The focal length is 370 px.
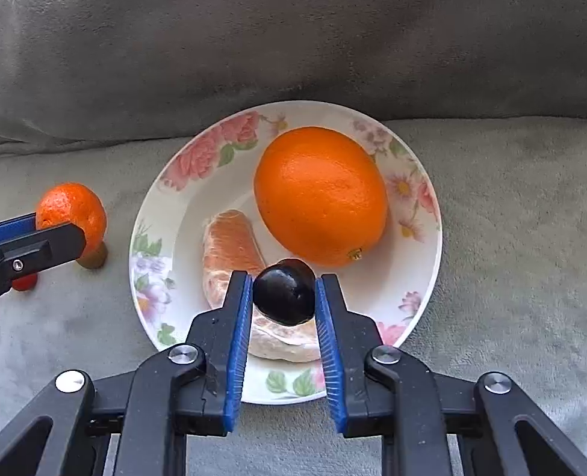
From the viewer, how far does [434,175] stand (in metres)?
0.221

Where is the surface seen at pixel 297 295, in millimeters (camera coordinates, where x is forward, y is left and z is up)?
(126, -1, -20)

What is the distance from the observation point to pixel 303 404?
0.624 ft

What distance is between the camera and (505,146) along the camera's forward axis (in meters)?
0.214

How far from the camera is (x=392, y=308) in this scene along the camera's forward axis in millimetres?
177

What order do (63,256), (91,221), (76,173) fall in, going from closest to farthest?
(63,256) < (91,221) < (76,173)

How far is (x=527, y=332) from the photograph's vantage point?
0.174 m

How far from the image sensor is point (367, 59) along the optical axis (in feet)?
0.641

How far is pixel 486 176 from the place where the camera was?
0.692 ft

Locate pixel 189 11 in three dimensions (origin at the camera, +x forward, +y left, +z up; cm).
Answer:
(17.1, 5.7, 12.4)

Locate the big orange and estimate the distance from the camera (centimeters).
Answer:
(320,196), 16.8 centimeters

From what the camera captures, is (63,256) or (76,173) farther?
(76,173)

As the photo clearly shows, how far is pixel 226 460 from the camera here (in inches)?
7.30

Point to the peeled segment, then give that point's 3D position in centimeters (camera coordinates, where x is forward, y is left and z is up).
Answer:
[231, 249], at (21.1, 3.5, -0.7)

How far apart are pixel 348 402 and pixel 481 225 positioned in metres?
0.169

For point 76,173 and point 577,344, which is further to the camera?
point 76,173

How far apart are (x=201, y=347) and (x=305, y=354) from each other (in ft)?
0.313

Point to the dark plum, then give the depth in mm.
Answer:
(285, 294), 126 mm

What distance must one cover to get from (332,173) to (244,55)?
10.0 centimetres

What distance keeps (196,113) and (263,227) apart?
107 mm
